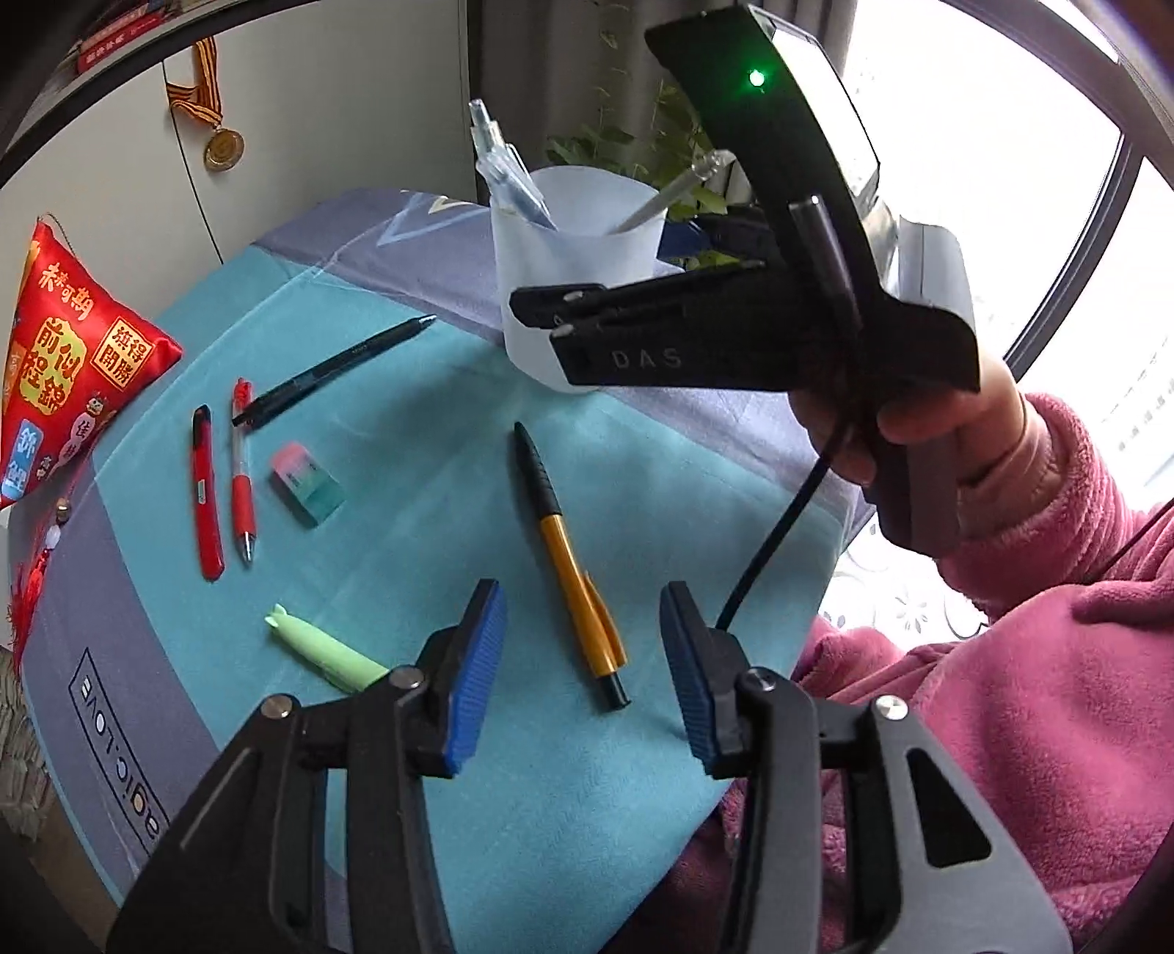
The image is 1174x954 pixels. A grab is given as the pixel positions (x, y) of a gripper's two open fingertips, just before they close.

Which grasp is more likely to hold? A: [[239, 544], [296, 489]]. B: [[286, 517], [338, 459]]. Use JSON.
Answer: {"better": "B", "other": "finger_hits_object"}

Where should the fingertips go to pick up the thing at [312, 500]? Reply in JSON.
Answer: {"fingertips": [[277, 508], [335, 452]]}

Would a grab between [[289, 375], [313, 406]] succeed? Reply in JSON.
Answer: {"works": true}

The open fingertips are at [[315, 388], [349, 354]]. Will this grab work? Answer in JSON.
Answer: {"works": false, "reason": "slips"}

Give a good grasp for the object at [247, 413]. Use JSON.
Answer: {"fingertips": [[299, 367], [315, 409]]}

